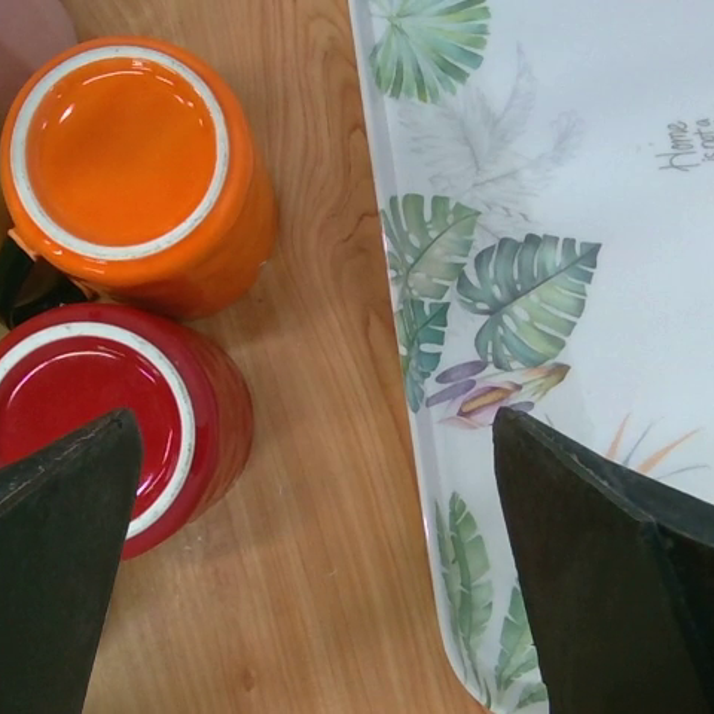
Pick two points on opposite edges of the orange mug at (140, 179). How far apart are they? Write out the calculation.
True span ≈ 8.0 cm
Opposite edges: (83, 283), (204, 65)
Apparent span = √((204 − 83)² + (283 − 65)²) = 249 px
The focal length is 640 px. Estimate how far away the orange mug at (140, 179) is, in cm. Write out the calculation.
Depth = focal length × true span / apparent span = 640 × 8.0 / 249 = 20.6 cm
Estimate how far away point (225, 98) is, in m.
0.202
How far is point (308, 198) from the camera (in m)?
0.287
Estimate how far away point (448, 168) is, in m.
0.282
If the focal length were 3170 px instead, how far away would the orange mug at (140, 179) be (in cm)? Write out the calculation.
Depth = focal length × true span / apparent span = 3170 × 8.0 / 249 = 101.8 cm
